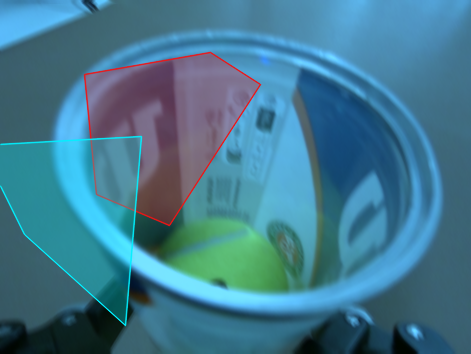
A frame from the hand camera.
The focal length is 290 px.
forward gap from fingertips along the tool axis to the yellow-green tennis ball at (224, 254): 2.3 cm
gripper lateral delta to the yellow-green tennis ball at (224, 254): 0.2 cm to the right
